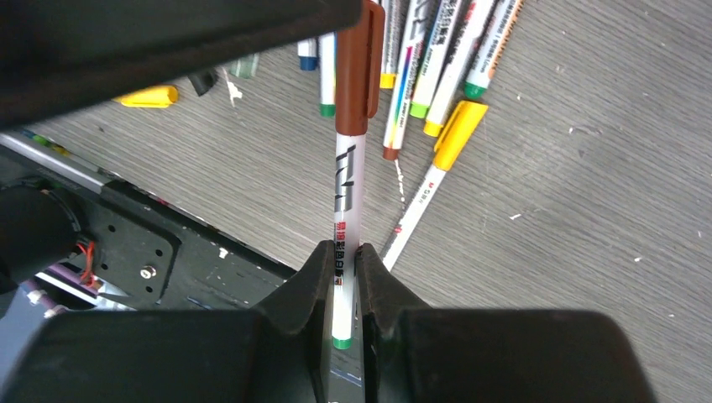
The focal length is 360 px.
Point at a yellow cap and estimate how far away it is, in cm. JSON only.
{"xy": [468, 113], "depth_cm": 19.6}
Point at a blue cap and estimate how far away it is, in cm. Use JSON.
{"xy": [307, 62], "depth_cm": 20.0}
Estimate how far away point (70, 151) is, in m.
0.26
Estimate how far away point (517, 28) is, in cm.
18.4
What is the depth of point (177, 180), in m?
0.26
